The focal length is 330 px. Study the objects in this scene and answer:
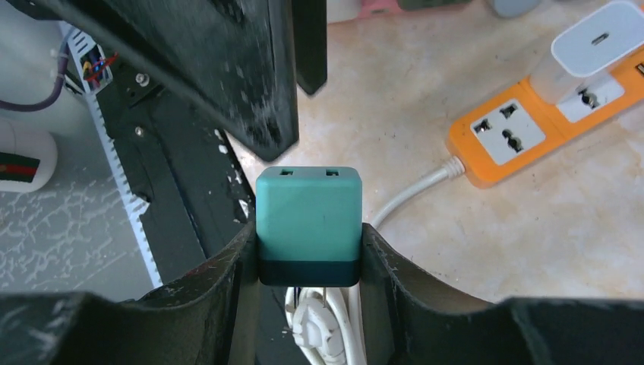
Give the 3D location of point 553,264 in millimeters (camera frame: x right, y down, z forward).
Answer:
(159, 55, 223)

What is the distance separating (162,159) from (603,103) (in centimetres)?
35.5

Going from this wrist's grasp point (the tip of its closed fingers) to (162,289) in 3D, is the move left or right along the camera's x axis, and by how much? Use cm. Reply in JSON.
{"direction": "left", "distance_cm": 3.5}

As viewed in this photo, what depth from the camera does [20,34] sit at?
1.380ft

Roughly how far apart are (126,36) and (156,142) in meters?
0.284

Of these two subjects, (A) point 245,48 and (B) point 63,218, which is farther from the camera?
(B) point 63,218

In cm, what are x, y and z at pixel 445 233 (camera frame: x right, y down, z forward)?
(9.2, 3.6, 24.6)

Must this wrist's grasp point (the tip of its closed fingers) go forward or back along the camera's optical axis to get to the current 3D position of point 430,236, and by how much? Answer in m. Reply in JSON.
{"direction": "forward", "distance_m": 0.100}

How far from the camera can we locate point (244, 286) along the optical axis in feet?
0.315

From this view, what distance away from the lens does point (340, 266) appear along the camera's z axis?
12.6cm

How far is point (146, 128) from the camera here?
33.6cm

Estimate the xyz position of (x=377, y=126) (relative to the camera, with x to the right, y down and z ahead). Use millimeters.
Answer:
(45, -48, 271)

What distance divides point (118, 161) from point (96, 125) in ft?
0.181

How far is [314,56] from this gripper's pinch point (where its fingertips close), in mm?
83

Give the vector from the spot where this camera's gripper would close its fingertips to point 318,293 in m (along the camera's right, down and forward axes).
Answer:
(0.001, 0.061, 0.098)

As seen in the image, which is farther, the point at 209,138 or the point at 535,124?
the point at 209,138

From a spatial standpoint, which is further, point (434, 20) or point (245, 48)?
point (434, 20)

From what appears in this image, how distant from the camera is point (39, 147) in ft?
1.147

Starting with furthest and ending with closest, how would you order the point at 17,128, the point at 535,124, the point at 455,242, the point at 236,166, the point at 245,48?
1. the point at 17,128
2. the point at 236,166
3. the point at 455,242
4. the point at 535,124
5. the point at 245,48

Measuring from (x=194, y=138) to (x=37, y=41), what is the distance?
0.283 meters

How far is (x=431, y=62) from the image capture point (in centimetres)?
26.4

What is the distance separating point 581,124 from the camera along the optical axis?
0.201m

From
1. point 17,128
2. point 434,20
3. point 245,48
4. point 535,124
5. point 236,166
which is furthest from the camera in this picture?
point 17,128

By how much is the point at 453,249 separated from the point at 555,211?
7.3cm

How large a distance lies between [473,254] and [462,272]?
0.051 ft

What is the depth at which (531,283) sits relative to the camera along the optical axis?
0.740ft

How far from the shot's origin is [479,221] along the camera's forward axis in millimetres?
240
